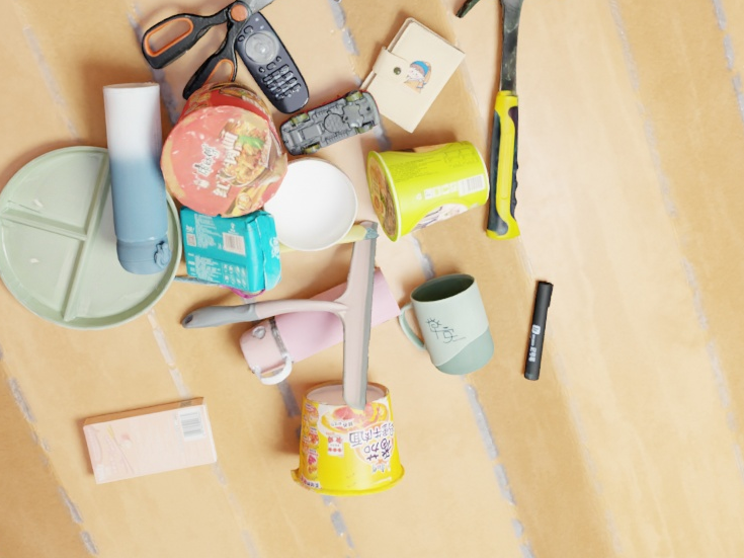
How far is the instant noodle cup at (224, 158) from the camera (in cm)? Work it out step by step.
Edge pixels: (223, 83), (223, 217)
Physical span parallel to the image plane ≈ 15.3 cm
Span in pixels = 217 - 83 = 134 px
Focal length ≈ 930 px
Depth = focal length × physical span / span in pixels = 930 × 15.3 / 134 = 106.2 cm
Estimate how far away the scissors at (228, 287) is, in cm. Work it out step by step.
Edge pixels: (173, 280), (261, 294)
Physical span parallel to the image plane ≈ 10.9 cm
Span in pixels = √((261 - 173)² + (294 - 280)²) = 89 px
Depth = focal length × physical span / span in pixels = 930 × 10.9 / 89 = 113.9 cm
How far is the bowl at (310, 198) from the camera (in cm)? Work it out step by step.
Edge pixels: (263, 206), (358, 206)
Physical span parallel to the image plane ≈ 11.4 cm
Span in pixels = 358 - 263 = 95 px
Depth = focal length × physical span / span in pixels = 930 × 11.4 / 95 = 111.6 cm
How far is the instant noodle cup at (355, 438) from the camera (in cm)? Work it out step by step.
Edge pixels: (339, 383), (339, 496)
Physical span parallel to the image plane ≈ 14.1 cm
Span in pixels = 496 - 383 = 113 px
Depth = focal length × physical span / span in pixels = 930 × 14.1 / 113 = 116.0 cm
